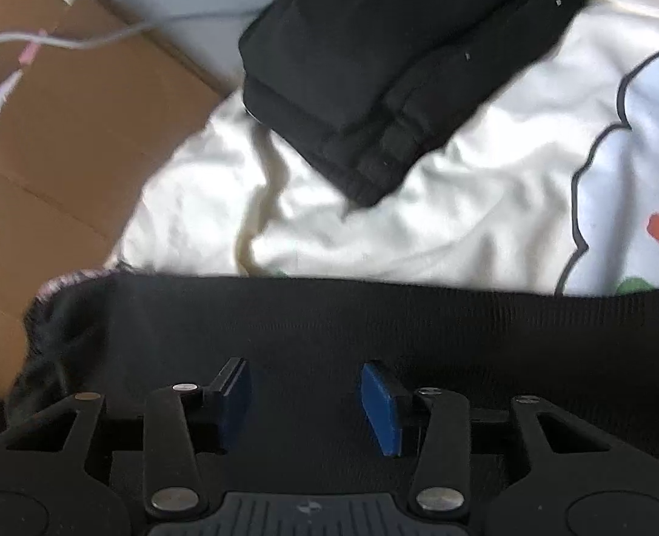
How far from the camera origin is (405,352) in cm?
17.7

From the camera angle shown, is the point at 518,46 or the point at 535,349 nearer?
the point at 535,349

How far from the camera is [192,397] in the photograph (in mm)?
93

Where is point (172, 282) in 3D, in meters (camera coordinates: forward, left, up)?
(0.288, 0.104, -0.010)

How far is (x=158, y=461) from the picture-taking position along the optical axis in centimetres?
6.5

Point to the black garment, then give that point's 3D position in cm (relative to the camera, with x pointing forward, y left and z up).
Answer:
(376, 329), at (18.7, -2.0, -2.6)

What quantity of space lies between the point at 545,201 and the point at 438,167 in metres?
0.068

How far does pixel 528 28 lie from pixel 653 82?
0.247 feet

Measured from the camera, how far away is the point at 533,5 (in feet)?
0.644

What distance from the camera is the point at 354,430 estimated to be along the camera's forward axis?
179 millimetres

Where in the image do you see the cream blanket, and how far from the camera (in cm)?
(468, 209), 20.0 cm

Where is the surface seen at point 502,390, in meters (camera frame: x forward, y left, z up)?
(0.148, -0.061, -0.043)

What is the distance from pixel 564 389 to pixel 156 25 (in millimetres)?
458

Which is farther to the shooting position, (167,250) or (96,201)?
(96,201)

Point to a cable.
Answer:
(77, 43)

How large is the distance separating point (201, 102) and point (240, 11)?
0.110 meters

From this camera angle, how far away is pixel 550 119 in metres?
0.184

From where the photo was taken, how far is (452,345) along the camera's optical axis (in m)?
0.165

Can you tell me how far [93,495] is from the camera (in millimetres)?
54

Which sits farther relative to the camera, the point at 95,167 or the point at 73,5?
the point at 95,167
